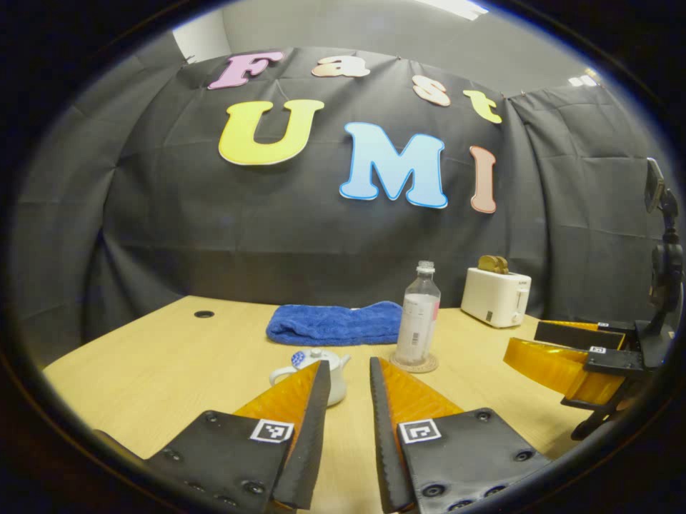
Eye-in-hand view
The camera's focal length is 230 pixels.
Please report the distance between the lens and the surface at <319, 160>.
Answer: 678 millimetres
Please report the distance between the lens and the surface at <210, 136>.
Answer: 597 millimetres
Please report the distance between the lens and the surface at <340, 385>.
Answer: 261 millimetres
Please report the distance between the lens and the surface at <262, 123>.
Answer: 642 millimetres
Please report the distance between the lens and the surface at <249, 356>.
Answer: 373 millimetres
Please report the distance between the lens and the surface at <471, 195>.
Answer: 735 millimetres
